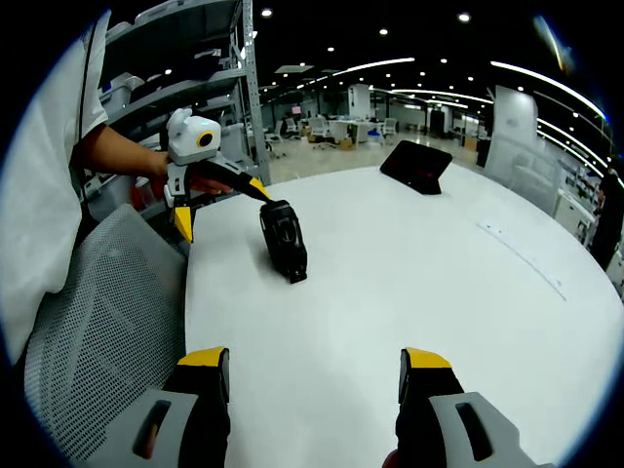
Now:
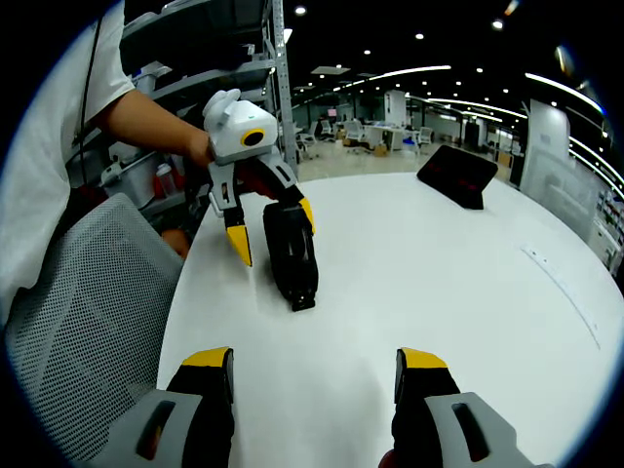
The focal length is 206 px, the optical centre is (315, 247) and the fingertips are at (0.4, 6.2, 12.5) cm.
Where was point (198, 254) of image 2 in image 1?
[201, 255]
